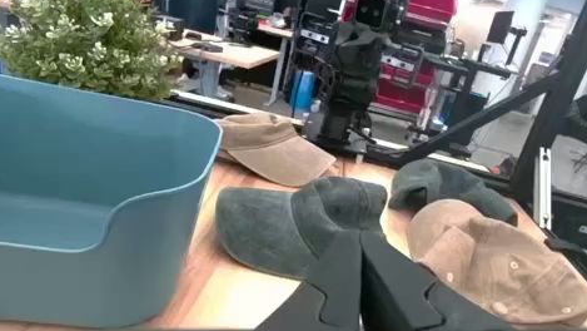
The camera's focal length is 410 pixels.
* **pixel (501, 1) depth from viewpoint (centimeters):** 327.3
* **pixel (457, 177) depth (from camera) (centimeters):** 61.1
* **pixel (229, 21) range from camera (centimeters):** 341.6
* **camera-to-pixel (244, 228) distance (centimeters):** 41.0
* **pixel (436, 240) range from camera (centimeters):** 42.8
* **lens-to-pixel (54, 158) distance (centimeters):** 41.3
